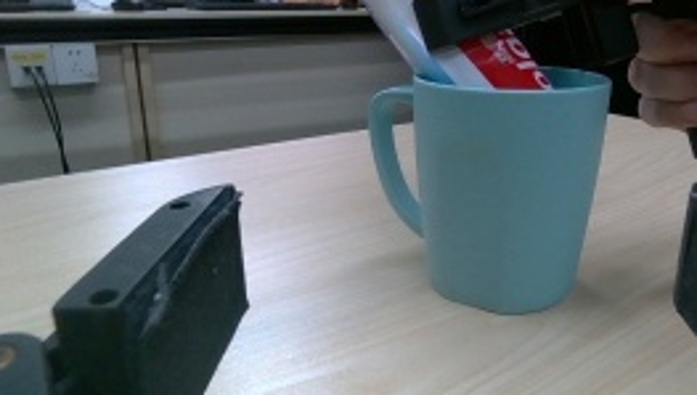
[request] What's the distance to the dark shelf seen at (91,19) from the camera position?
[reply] about 114.6 cm
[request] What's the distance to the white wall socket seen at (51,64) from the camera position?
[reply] about 126.6 cm
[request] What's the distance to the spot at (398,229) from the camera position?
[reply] about 35.0 cm
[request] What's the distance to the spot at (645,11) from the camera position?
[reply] about 23.1 cm
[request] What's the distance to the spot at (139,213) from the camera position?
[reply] about 38.6 cm
